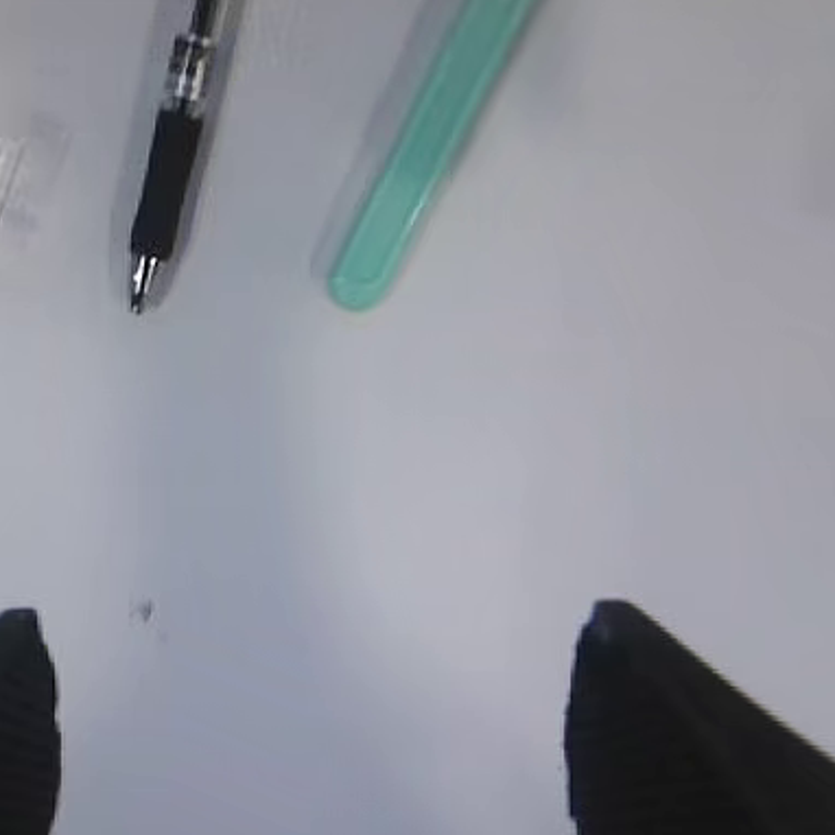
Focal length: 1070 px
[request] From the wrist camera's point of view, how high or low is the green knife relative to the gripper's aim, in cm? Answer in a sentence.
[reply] Viewed through the wrist-mounted camera, the green knife is displaced vertically from the gripper's boresight by 2.7 cm up.
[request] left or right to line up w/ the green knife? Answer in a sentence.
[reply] Aligning the TCP with the green knife requires a shift to the right.
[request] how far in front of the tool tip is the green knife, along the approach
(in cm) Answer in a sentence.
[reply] Moving straight along its axis, the tool tip reaches the level of the green knife after 17.5 cm.
